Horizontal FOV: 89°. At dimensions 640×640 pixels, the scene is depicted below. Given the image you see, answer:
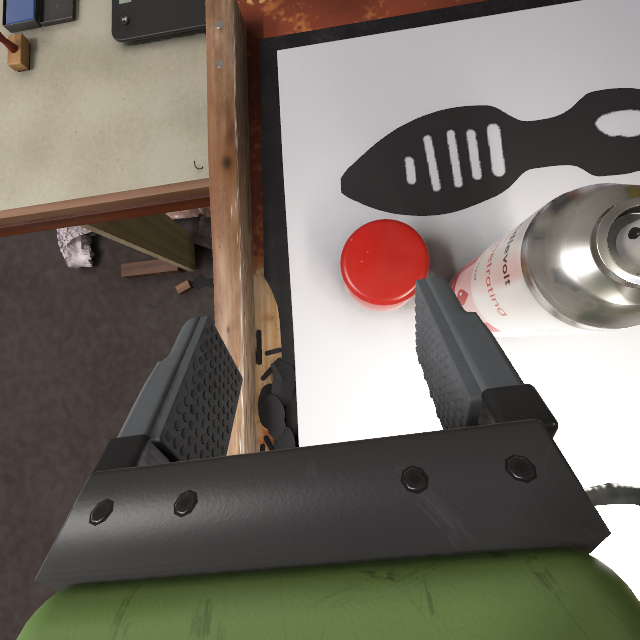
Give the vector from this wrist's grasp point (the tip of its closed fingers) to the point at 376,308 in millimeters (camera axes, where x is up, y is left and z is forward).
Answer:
(15, -45, 124)

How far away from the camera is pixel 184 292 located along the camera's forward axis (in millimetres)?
1317

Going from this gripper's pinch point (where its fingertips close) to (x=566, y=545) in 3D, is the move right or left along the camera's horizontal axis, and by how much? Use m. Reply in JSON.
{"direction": "right", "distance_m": 0.038}

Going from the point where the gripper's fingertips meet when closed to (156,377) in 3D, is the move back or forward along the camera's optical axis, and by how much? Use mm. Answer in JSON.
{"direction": "back", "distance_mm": 30}

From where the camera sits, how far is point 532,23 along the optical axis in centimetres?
27.5

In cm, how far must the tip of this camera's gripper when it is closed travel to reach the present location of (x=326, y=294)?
15.4

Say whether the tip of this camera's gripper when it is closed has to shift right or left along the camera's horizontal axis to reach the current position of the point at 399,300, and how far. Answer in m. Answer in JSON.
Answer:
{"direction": "right", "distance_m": 0.057}

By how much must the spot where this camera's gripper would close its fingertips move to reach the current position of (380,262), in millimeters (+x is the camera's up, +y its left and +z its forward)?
(47, -44, 101)

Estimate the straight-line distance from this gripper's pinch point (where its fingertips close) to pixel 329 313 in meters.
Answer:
0.150

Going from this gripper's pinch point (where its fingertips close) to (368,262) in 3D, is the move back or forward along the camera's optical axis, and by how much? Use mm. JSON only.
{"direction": "forward", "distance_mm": 103}

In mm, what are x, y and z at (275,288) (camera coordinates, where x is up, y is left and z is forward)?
(31, 43, 315)

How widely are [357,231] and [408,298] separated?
6.1 centimetres

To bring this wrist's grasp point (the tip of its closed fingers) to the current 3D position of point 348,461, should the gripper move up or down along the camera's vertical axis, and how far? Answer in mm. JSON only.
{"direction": "down", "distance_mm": 21}

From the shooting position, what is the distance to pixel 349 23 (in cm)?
32.7

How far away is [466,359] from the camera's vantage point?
0.273 feet

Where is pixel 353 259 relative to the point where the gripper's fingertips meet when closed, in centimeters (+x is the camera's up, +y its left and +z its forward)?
(5.0, -2.5, 10.4)

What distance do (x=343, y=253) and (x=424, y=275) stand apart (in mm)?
60

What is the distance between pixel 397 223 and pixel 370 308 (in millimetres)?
69

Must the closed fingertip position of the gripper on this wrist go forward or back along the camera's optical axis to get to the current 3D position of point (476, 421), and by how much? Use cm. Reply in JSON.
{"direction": "back", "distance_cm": 5.1}

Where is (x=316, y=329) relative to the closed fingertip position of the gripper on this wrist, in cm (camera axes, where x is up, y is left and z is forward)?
(-0.2, 0.3, 15.0)
